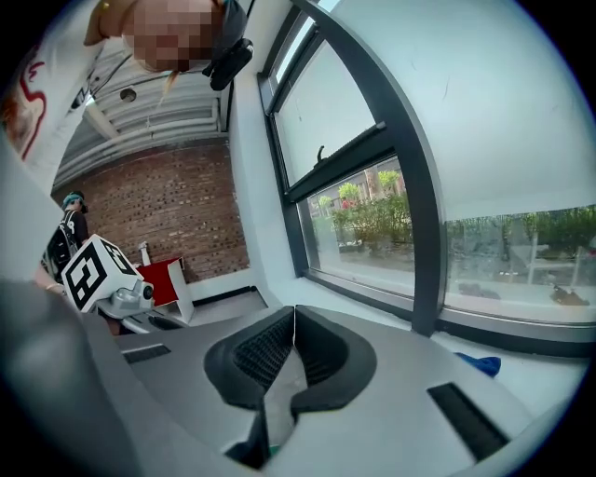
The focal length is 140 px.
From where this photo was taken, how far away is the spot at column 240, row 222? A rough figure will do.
80 inches or so.

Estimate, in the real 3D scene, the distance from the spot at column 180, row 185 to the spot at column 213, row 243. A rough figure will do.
Around 39 inches, point to point.

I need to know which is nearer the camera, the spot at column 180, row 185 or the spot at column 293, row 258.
Going with the spot at column 293, row 258.

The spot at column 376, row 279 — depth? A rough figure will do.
About 25 inches from the camera.

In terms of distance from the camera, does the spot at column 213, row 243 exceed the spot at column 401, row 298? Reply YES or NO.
YES

